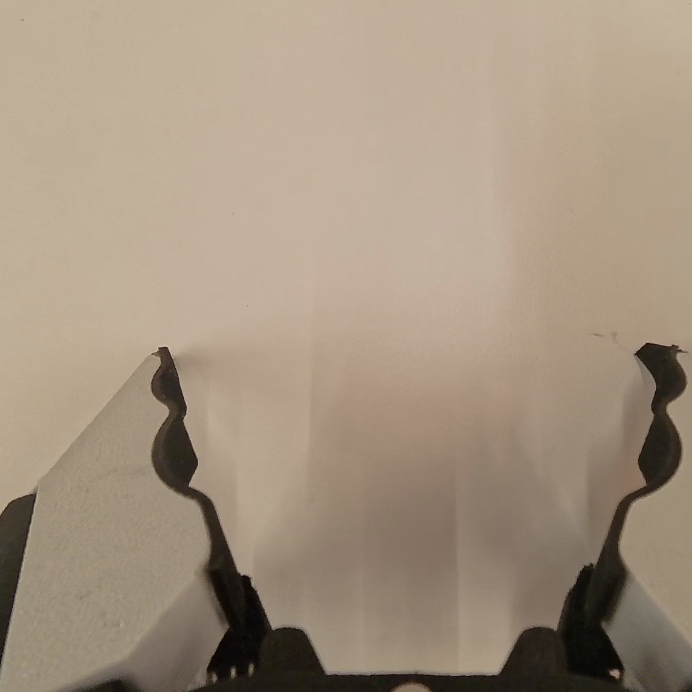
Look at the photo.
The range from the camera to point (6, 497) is 152 mm.
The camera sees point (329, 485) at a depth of 139 mm.
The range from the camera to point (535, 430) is 132 mm.
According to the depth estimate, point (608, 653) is 111 mm from the camera.
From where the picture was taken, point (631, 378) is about 131 mm away.
